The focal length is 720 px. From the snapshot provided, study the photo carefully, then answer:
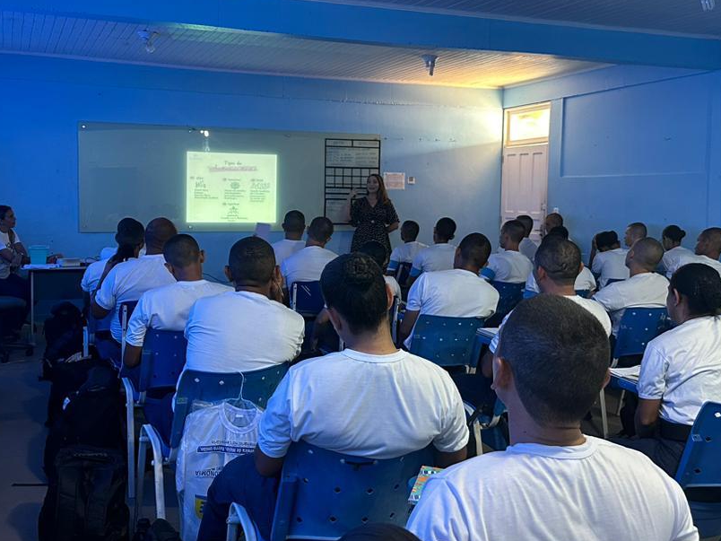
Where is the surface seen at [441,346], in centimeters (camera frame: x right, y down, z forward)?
(43, 40, 391)

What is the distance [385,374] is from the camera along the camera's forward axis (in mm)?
1834

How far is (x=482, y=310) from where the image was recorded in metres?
4.02

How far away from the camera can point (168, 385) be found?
299cm

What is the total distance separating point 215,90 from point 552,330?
787 centimetres

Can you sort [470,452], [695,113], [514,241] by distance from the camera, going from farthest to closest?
[695,113] → [514,241] → [470,452]

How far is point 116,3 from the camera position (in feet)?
16.2

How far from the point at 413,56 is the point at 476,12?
158 cm

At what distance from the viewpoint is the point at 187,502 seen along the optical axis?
239 cm

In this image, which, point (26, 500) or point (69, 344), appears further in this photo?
point (69, 344)

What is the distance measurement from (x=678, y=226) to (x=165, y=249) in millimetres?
5905

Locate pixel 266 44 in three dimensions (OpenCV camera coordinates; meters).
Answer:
(-0.95, -2.28, 7.07)

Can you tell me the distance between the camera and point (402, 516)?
1.92 meters

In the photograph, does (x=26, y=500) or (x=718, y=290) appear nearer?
(x=718, y=290)

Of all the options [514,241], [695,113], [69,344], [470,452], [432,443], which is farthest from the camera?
[695,113]

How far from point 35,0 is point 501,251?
4.03 meters

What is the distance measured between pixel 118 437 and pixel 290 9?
11.8ft

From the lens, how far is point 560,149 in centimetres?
918

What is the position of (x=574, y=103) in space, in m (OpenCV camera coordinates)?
(2.61, -2.05, 8.92)

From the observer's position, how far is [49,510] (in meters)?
2.69

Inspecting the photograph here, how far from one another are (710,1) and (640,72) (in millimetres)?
2859

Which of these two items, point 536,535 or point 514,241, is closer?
point 536,535

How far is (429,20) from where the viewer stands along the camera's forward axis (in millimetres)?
5992
